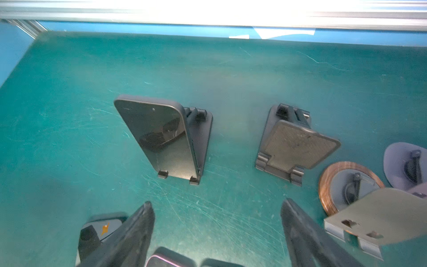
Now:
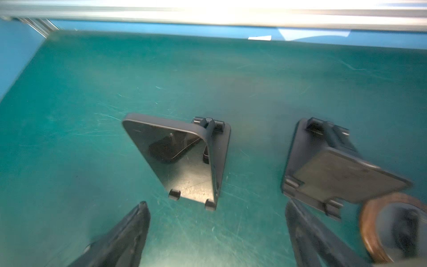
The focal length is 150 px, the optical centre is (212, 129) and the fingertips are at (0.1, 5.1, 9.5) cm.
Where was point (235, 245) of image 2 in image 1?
[216, 214]
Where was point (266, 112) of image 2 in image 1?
[243, 101]
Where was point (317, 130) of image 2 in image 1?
[285, 114]
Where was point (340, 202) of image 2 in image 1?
[301, 171]
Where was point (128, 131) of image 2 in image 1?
[119, 110]
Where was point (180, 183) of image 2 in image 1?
[168, 164]
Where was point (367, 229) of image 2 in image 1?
[323, 192]
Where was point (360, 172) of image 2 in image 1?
[306, 139]
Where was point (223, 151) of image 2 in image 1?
[206, 135]
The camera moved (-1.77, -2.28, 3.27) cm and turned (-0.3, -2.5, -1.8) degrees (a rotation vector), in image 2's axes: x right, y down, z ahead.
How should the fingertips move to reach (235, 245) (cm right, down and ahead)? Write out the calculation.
Match in image 1: (216, 214)
Lens distortion: small
Without the rotation = (216, 214) rotated by (0.3, 2.5, 1.8) degrees = (220, 213)
Parallax in y = 213 − 245 = -32 px
Pixels from centre = 213 − 129 = 84 px
Depth = (focal length × move down − pixels from centre × move ahead) / parallax = (150 × (-2.28) − 84 × 3.27) / (-32) = (-342 − 274.68) / (-32) = -616.68 / (-32) = 19.3 cm
Right of the camera ≈ 3.0 cm
Down from the camera ≈ 14.1 cm
Offset = (right, down, depth) − fingertips = (3.0, 14.1, 19.3) − (0.1, 5.1, 9.5) = (2.9, 9.0, 9.8) cm
If I closed now, would that point be between the fingertips? no
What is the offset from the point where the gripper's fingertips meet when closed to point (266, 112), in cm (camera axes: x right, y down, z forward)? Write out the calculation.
Match in image 1: (243, 101)
Lens distortion: small
Without the rotation = (243, 101) rotated by (0.3, 2.5, 1.8) degrees = (251, 101)
Parallax in x = 251 − 266 = -15 px
Pixels from centre = 251 − 212 = 39 px
Depth = (focal length × move right − pixels from centre × move ahead) / parallax = (150 × (-1.77) − 39 × 3.27) / (-15) = (-265.5 − 127.53) / (-15) = -393.03 / (-15) = 26.2 cm
Right of the camera ≈ 9.5 cm
Down from the camera ≈ -2.8 cm
Offset = (right, down, depth) − fingertips = (9.5, -2.8, 26.2) − (0.1, 5.1, 9.5) = (9.4, -7.9, 16.7) cm
If I closed now, would that point be between the fingertips? no
